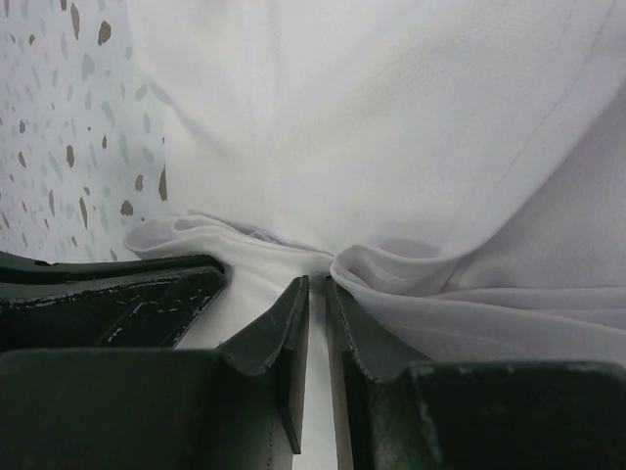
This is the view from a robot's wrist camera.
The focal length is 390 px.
Which is closer to the camera if you compare the spot at (61, 168) and the spot at (211, 301)?
The spot at (211, 301) is the nearer one.
What distance separates the spot at (59, 241) from the spot at (181, 194)?
Best guess: 9.3 in.
is the spot at (485, 230) more distant from the lens than the spot at (59, 241)
(Y/N)
N.
Calculate the distance from the spot at (485, 230) to the spot at (246, 153).
They're about 4.0 in apart.
Where along the depth axis is the spot at (32, 129), counting from the camera?
13.5 in from the camera.
how far is the spot at (32, 129) from the spot at (61, 168) in real life
Straight line: 2.4 in.
